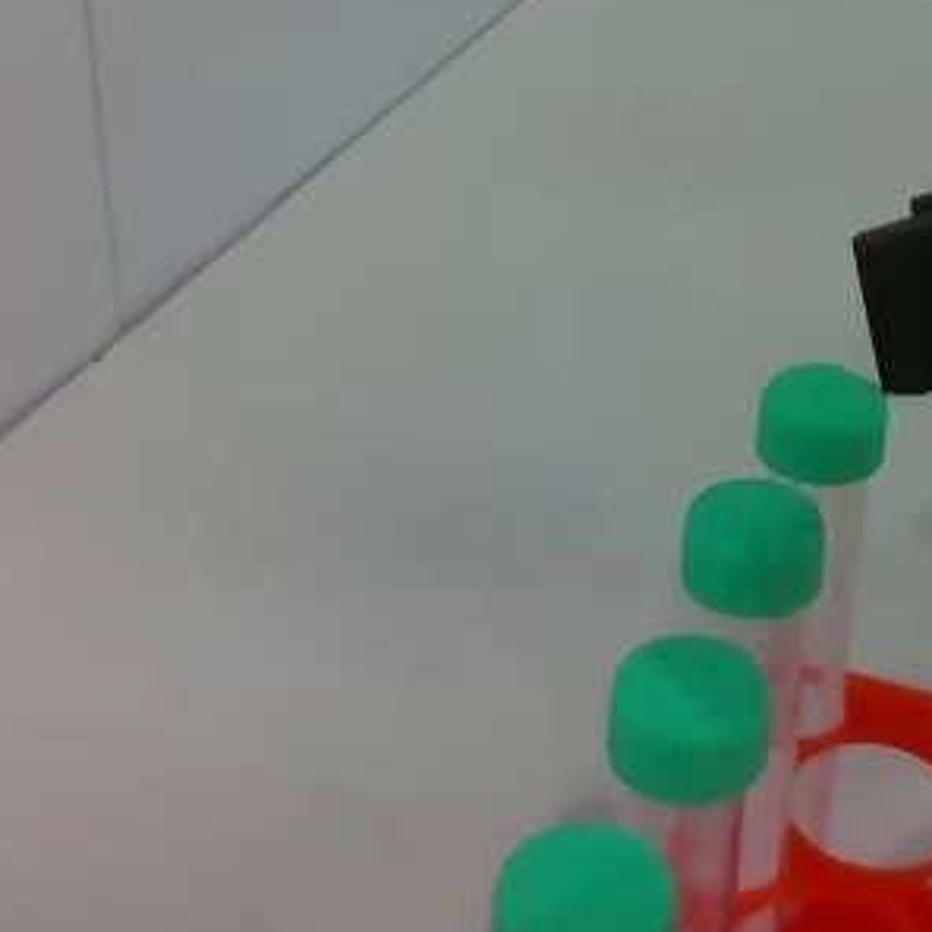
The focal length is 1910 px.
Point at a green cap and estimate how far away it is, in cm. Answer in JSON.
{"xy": [587, 911], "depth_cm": 21.4}
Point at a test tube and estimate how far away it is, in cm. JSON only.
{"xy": [691, 694], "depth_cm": 24.5}
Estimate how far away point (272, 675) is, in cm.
40.8
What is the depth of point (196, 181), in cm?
53.9
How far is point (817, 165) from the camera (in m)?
0.641
